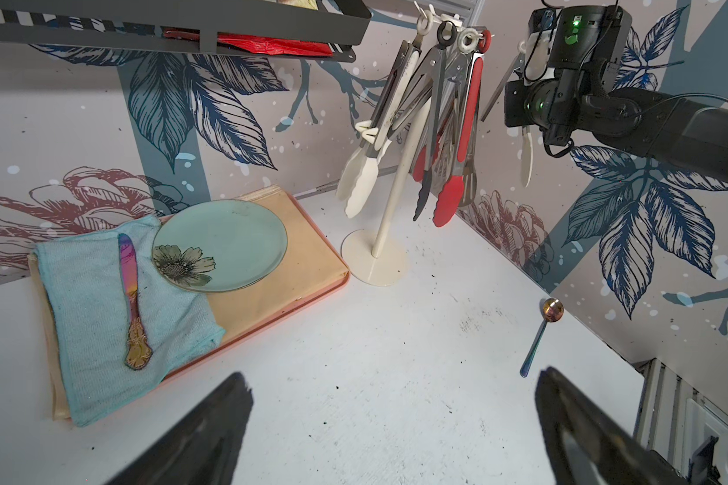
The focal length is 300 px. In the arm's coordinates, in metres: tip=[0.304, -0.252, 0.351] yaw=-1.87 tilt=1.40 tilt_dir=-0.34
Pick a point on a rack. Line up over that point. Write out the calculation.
Rack: pixel (68, 2)
Going straight down, the gripper lands: below the image
Gap right in the image ≈ -0.246 m
Gap up in the image ≈ 0.210 m
Image right, in the arm's axes = (cos(yaw), sin(yaw)) = (cos(-1.87), sin(-1.87)) = (-0.295, -0.956)
Image up, in the arm's axes = (-sin(yaw), cos(yaw)) = (0.956, -0.295)
Move = gap right · image right + gap up · image up = -0.246 · (-0.295, -0.956) + 0.210 · (0.956, -0.295) = (0.273, 0.173) m
New position = tip + move = (0.304, -0.252) + (0.273, 0.173) = (0.577, -0.079) m
Distance to move = √(0.273² + 0.173²) = 0.323 m
Lined up already (within 0.02 m)? 0.323 ≥ 0.02, so no
